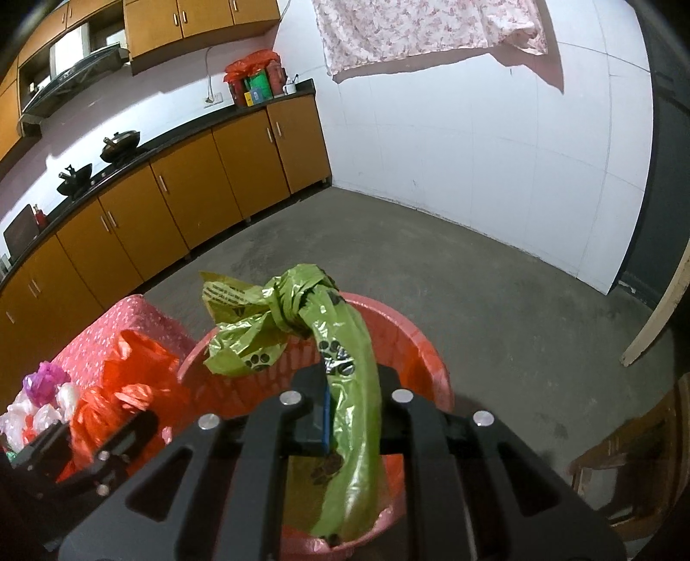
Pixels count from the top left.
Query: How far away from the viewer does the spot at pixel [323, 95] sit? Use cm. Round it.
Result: 142
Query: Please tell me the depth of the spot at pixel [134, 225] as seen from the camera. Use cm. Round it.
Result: 117
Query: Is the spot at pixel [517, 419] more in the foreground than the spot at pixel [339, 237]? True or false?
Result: True.
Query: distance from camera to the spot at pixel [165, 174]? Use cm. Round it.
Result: 117
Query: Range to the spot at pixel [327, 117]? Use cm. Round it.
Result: 153
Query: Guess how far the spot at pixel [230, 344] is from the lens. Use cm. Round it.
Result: 13
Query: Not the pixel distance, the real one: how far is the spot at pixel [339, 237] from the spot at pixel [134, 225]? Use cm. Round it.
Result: 122
